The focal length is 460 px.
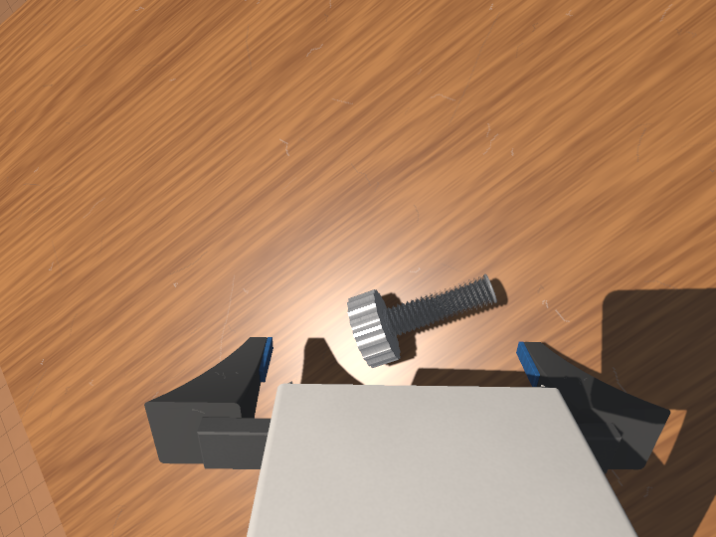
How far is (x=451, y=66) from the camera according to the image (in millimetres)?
208

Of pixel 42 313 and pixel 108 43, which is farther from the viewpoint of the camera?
pixel 108 43

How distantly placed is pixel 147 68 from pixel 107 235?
94 mm

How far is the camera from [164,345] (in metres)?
0.220

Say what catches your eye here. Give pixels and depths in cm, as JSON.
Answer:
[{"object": "bolt", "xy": [393, 321], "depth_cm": 17.6}]

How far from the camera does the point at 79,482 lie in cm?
21.9

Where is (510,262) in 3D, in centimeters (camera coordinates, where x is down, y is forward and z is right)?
(-0.3, 18.7, 6.2)

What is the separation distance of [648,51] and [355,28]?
0.419 ft

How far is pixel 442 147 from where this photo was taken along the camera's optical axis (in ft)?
0.663

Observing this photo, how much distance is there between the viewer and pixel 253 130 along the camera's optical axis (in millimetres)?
228

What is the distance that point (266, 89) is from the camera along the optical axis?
0.756ft

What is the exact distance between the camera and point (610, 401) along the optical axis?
134mm

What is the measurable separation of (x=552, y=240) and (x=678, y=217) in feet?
0.149

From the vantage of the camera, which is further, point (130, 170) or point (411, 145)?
point (130, 170)

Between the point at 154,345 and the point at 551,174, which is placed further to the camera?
the point at 154,345

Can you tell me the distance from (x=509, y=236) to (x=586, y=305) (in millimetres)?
39

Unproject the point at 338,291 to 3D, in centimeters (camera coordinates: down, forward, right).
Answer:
(1.0, 20.3, -0.9)

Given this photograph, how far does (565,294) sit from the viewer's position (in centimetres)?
17.9
